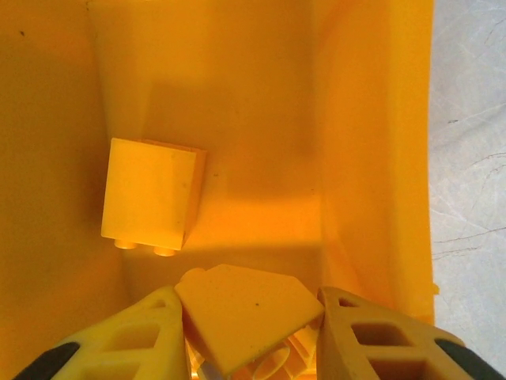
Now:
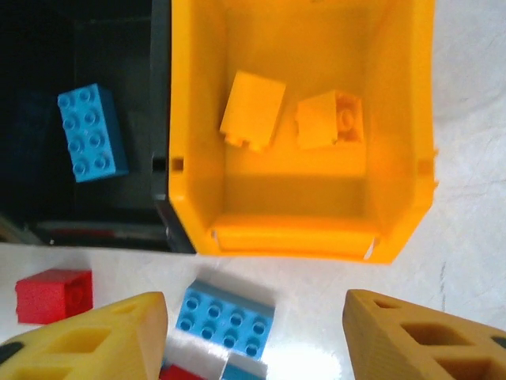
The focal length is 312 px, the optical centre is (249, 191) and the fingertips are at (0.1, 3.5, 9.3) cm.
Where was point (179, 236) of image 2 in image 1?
out of view
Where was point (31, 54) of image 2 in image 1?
out of view
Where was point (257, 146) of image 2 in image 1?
[165, 251]
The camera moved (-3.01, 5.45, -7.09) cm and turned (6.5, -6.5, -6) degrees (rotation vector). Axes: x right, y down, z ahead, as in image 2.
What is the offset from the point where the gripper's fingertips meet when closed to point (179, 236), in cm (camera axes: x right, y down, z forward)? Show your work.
Match in image 1: out of view, so can't triangulate
Depth by eye: about 18.4 cm
Right of the camera = (x - centre x) * depth / focal length = (179 - 249) * 18.4 / 312 = -4.1 cm
Down from the camera = (y - centre y) * depth / focal length = (236 - 191) * 18.4 / 312 = 2.7 cm
Offset = (right, down, depth) - fingertips = (-4.1, 2.7, 18.4) - (0.1, 3.5, 9.3) = (-4.2, -0.8, 9.1) cm
Would the fingertips close on that exact spot? no
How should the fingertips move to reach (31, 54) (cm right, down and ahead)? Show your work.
Match in image 1: out of view, so can't triangulate
Depth by eye: about 20.1 cm
Right of the camera: about -14.2 cm
Down from the camera: about -8.9 cm
Offset = (right, down, depth) - fingertips = (-14.2, -8.9, 20.1) - (0.1, 3.5, 9.3) = (-14.3, -12.4, 10.8) cm
Would the fingertips close on that exact spot? no
